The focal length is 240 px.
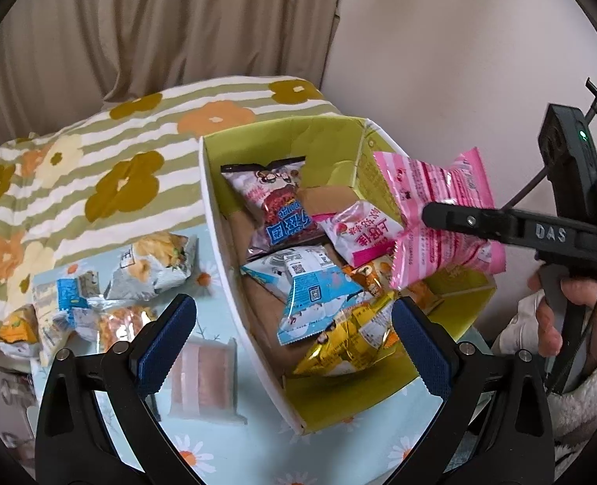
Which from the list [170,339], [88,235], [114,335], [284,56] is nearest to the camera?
[170,339]

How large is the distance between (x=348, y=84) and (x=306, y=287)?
4.075 feet

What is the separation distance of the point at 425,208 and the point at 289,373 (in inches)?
9.08

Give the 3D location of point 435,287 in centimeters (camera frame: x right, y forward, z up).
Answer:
(19.1, 29.4, -6.4)

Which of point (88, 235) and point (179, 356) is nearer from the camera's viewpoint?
point (179, 356)

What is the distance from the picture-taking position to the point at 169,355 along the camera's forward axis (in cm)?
8.0

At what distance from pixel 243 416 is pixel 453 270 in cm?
32.0

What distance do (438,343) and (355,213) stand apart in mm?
283

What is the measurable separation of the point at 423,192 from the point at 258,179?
203 mm

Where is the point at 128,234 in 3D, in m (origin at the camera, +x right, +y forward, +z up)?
(-0.457, 0.531, 0.017)

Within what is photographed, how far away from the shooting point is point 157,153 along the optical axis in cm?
69.7

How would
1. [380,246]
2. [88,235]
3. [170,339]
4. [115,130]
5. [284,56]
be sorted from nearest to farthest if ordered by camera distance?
[170,339] < [380,246] < [88,235] < [115,130] < [284,56]

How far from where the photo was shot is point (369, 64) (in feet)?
2.90

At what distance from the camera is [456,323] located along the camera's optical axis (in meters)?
0.21

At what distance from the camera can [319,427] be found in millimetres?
139

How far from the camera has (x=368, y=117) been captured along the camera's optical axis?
1.05 meters

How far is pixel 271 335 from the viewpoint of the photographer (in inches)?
11.19

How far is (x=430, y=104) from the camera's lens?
2.353ft

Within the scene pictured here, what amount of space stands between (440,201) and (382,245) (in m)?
0.15

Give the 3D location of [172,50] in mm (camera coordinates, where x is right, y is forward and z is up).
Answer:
(-639, 798, 968)

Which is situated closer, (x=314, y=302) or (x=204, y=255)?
(x=314, y=302)

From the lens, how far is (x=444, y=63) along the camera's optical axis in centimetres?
57.0
